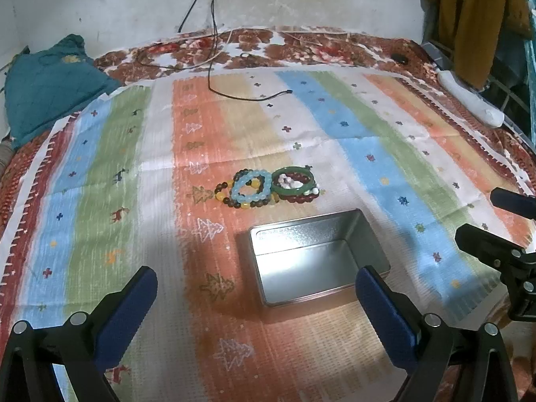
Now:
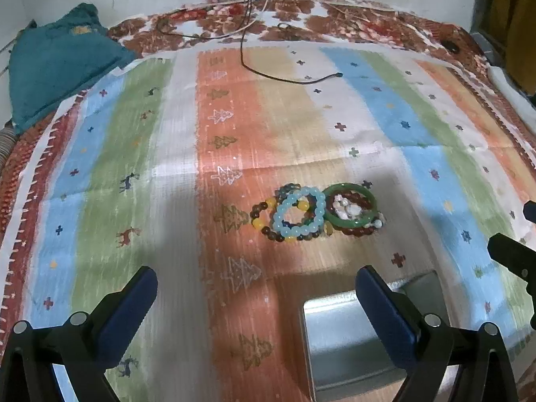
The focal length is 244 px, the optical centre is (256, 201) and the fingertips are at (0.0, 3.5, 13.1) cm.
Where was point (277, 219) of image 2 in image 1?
[234, 191]
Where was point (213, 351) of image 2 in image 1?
[185, 287]
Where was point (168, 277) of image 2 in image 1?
[151, 239]
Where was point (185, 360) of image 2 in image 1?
[162, 301]
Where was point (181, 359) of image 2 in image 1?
[159, 301]
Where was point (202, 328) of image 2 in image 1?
[177, 272]
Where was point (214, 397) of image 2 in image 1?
[186, 329]
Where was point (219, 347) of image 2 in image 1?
[190, 284]
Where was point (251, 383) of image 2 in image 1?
[218, 315]
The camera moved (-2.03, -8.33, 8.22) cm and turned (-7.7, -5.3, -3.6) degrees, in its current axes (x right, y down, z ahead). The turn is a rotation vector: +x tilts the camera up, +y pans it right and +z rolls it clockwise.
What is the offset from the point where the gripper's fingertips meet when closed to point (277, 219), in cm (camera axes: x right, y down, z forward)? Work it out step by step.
Match in image 1: (234, 191)
Lens distortion: small
With the camera's turn undone = (234, 191) rotated by (7.7, 5.3, 3.6) degrees = (258, 157)
Parallax in y = 157 - 219 = -62 px
Pixels from centre = 157 - 201 = -44 px
Depth = (focal length × move down - pixels from centre × move ahead) / parallax = (244 × (-8.33) - (-44) × 8.22) / (-62) = (-2032.52 - (-361.68)) / (-62) = -1670.84 / (-62) = 26.9 cm
Right of the camera = (x - centre x) × depth / focal length = (277 - 256) × 26.9 / 244 = 2.3 cm
Down from the camera = (y - centre y) × depth / focal length = (219 - 201) × 26.9 / 244 = 2.0 cm
From the fingertips = (right, down, depth) - fingertips = (2.3, 2.0, 26.9) - (0.0, 3.5, 13.1) = (2.3, -1.5, 13.8) cm
Is that point where the fingertips would close? no
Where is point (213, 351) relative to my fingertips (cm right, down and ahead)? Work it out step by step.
Match in image 1: (185, 287)
Lens distortion: too large to triangulate
Estimated depth ≈ 20.1 cm
Right of the camera ≈ -4.1 cm
Down from the camera ≈ 14.4 cm
From the fingertips = (right, down, depth) - fingertips = (-4.1, 14.4, 20.1) - (0.0, 3.5, 13.1) = (-4.1, 10.9, 7.0) cm
Is that point where the fingertips would close? no
